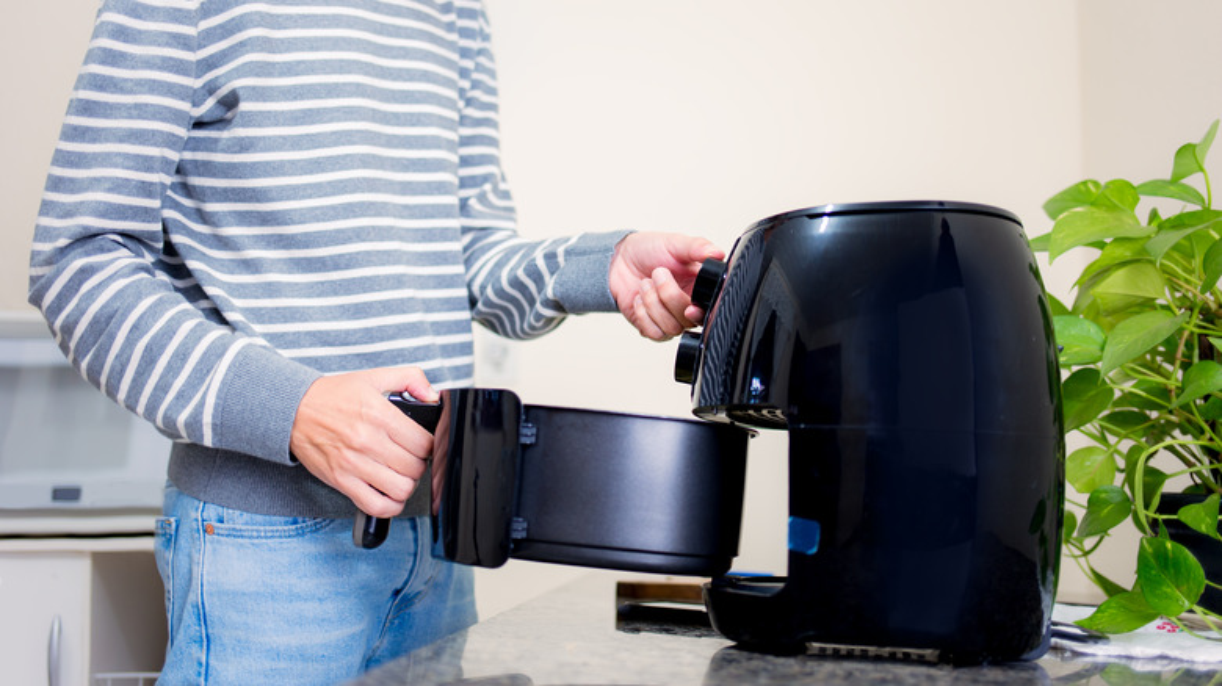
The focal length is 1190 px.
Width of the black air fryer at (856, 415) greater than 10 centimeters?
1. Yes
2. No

1

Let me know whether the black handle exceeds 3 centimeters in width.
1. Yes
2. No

1

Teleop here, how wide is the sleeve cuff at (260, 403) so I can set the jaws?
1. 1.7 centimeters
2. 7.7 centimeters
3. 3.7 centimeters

2

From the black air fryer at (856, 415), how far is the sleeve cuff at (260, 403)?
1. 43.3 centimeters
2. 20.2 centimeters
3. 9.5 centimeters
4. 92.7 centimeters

1

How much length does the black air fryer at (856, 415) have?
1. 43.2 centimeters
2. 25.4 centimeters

1

